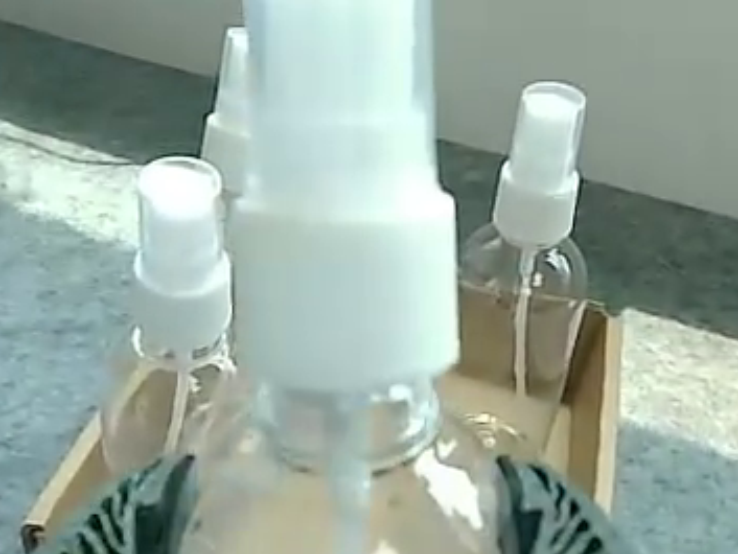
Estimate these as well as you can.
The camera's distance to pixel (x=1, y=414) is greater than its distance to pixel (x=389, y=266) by 24.0 cm.
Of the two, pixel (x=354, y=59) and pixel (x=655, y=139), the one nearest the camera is pixel (x=354, y=59).
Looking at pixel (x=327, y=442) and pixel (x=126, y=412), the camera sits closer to pixel (x=327, y=442).
